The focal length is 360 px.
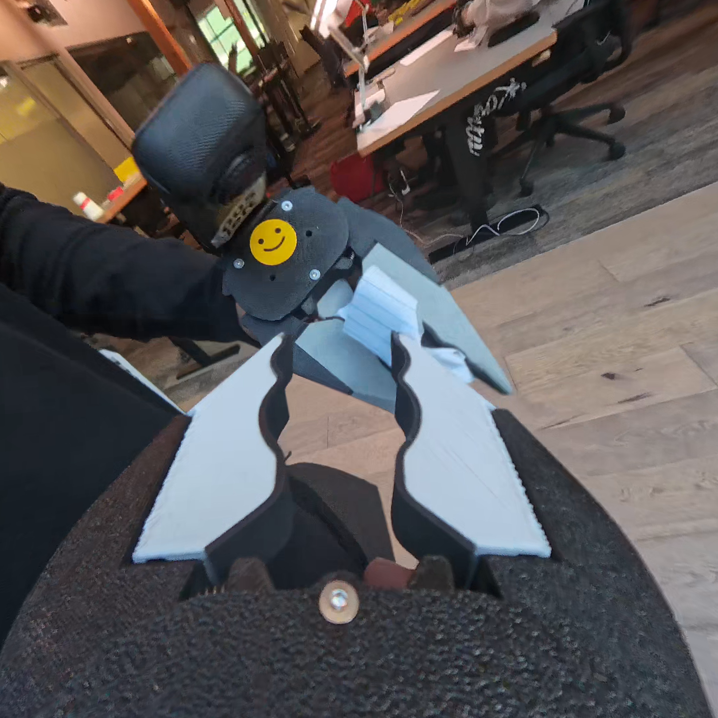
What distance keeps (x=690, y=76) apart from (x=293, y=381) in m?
2.57

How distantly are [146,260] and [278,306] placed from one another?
0.17 meters

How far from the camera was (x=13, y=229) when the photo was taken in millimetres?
269

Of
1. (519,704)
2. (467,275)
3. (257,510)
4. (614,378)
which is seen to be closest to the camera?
(519,704)

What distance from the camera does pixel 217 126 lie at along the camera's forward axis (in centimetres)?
11.5

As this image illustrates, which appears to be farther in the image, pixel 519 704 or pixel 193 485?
pixel 193 485

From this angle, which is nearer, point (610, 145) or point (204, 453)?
point (204, 453)

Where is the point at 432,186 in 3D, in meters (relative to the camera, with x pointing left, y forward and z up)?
(-0.481, 2.485, 1.152)

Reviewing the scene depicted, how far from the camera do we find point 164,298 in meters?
0.28

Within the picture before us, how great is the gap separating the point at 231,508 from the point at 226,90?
0.408 ft

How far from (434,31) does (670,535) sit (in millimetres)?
2789

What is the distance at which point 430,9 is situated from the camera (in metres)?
2.22

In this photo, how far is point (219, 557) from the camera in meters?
0.06

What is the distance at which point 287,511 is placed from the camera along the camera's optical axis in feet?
0.25

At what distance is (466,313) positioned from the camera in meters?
1.60

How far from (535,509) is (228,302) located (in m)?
0.26

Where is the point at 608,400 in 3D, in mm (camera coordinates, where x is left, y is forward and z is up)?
(-735, 1095, -127)

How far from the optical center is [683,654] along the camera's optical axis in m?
0.05

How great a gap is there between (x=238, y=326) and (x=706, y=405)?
48.32 inches

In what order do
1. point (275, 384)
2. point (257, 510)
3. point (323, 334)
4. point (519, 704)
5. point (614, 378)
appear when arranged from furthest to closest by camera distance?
point (614, 378) > point (323, 334) > point (275, 384) > point (257, 510) > point (519, 704)

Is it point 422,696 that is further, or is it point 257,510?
point 257,510

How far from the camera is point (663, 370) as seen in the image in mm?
1081

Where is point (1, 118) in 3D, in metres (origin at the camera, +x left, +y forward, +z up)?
(3.769, 3.665, 2.515)
